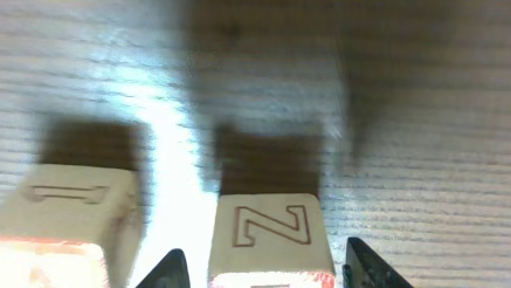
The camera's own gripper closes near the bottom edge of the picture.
[request] How far vertically does the block @ column 271, row 268 sit from the gripper's forward line, in the gripper's own frame (millimeters)?
[reply] Up by 8 millimetres
[request] How far do I shift left or right to line up with the block @ column 271, row 268 (millimeters)?
[reply] Right by 4 millimetres
